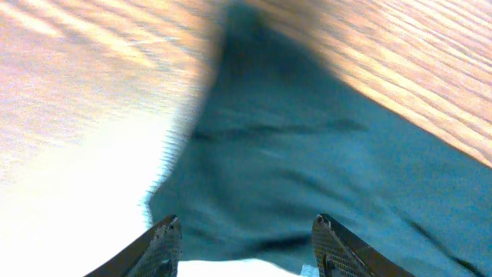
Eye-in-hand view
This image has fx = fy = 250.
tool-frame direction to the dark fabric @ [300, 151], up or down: down
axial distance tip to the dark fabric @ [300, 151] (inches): 4.1
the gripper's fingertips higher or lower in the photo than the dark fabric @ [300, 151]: lower
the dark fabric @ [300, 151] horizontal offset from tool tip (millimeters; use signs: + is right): 42
